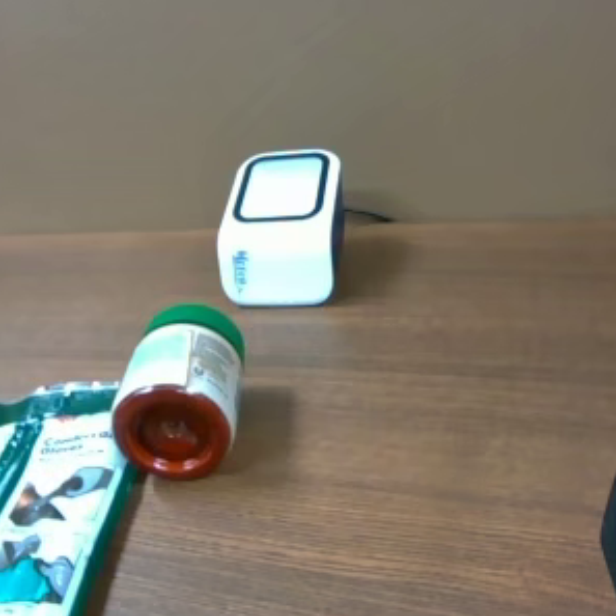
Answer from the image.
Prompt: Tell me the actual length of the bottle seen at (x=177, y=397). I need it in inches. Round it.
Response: 4 in

